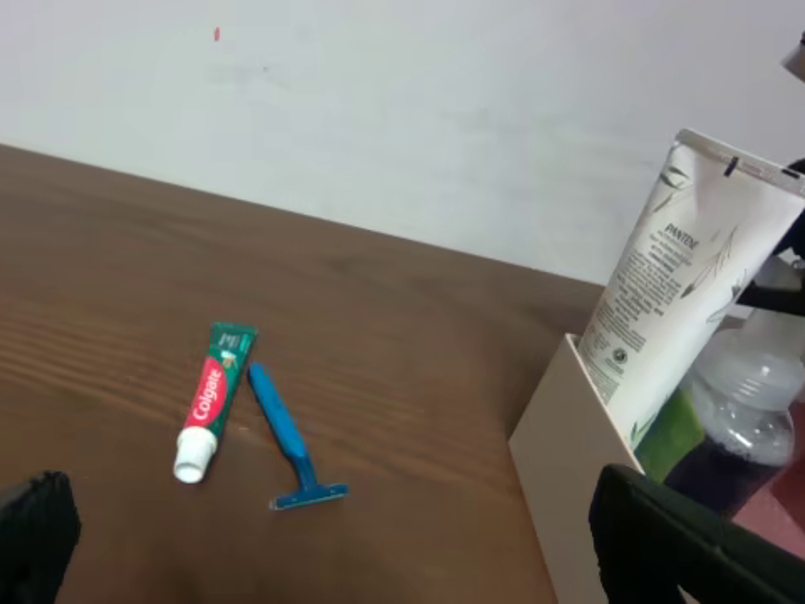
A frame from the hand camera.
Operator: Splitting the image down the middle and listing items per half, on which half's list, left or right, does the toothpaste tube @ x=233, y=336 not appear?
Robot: right
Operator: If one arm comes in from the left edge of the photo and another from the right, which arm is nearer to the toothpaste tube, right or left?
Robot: left
